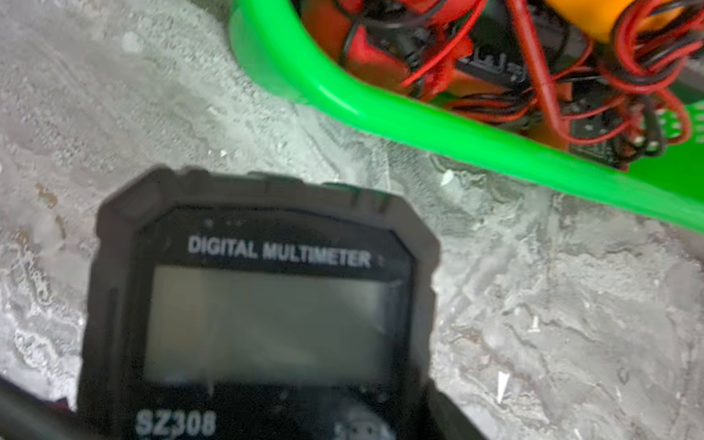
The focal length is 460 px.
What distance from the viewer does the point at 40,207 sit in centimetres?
17.9

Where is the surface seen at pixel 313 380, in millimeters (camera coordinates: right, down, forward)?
(-7, 24, 78)

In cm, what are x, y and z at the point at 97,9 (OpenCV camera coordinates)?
(-12.2, -9.4, 19.2)

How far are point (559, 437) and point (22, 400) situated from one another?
1.248 ft

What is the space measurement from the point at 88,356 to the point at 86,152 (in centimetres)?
15.4

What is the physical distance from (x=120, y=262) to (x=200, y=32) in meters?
0.188

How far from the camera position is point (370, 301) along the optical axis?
0.270ft

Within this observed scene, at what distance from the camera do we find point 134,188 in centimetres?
7.1

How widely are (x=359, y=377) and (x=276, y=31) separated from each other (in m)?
0.106

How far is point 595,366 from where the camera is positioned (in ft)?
1.331

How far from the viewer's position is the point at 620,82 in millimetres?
208

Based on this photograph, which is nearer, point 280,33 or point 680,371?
point 280,33

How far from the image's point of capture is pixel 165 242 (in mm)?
70

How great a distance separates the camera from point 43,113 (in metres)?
0.179

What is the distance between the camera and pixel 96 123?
193 mm

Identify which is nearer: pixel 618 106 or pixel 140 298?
pixel 140 298

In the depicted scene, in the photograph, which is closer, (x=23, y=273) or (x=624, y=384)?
(x=23, y=273)
